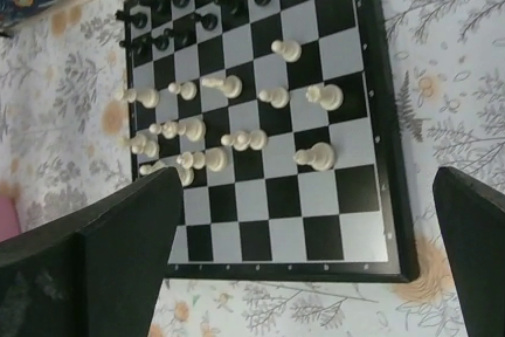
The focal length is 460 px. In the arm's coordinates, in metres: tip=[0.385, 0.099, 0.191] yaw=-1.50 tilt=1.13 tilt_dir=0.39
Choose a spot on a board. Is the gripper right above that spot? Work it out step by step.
Board: at (272, 219)
Where the gripper would land: (459, 189)
Gap right in the picture ≈ -0.139 m
Gap up in the picture ≈ -0.020 m
Picture right, in the arm's axes = (cos(yaw), sin(yaw)) = (cos(-1.50), sin(-1.50)) = (0.071, -0.997)
Picture up, in the arm's axes = (-sin(yaw), cos(yaw)) = (0.997, 0.071)
Move = gap right · picture right + gap up · picture up = -0.139 · (0.071, -0.997) + (-0.020) · (0.997, 0.071) = (-0.030, 0.137) m
Target = tip + move = (0.385, 0.099) + (-0.030, 0.137) = (0.355, 0.236) m
Length of the move = √((-0.030)² + 0.137²) = 0.140 m
Lined up (within 0.02 m)? 0.140 ≥ 0.02, so no
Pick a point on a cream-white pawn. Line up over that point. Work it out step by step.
Cream-white pawn: at (319, 157)
Where the gripper would land: (459, 189)
Gap right in the picture ≈ -0.090 m
Gap up in the picture ≈ 0.023 m
Picture right, in the arm's axes = (cos(yaw), sin(yaw)) = (cos(-1.50), sin(-1.50)) = (0.071, -0.997)
Picture up, in the arm's axes = (-sin(yaw), cos(yaw)) = (0.997, 0.071)
Move = gap right · picture right + gap up · picture up = -0.090 · (0.071, -0.997) + 0.023 · (0.997, 0.071) = (0.017, 0.091) m
Target = tip + move = (0.385, 0.099) + (0.017, 0.091) = (0.402, 0.190) m
Length of the move = √(0.017² + 0.091²) = 0.093 m
Already lined up (within 0.02 m)? 0.093 ≥ 0.02, so no
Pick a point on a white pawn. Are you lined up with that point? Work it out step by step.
White pawn: at (277, 96)
Where the gripper would land: (459, 189)
Gap right in the picture ≈ -0.126 m
Gap up in the picture ≈ 0.072 m
Picture right, in the arm's axes = (cos(yaw), sin(yaw)) = (cos(-1.50), sin(-1.50)) = (0.071, -0.997)
Picture up, in the arm's axes = (-sin(yaw), cos(yaw)) = (0.997, 0.071)
Move = gap right · picture right + gap up · picture up = -0.126 · (0.071, -0.997) + 0.072 · (0.997, 0.071) = (0.063, 0.131) m
Target = tip + move = (0.385, 0.099) + (0.063, 0.131) = (0.448, 0.230) m
Length of the move = √(0.063² + 0.131²) = 0.145 m
Lined up (within 0.02 m)? 0.145 ≥ 0.02, so no
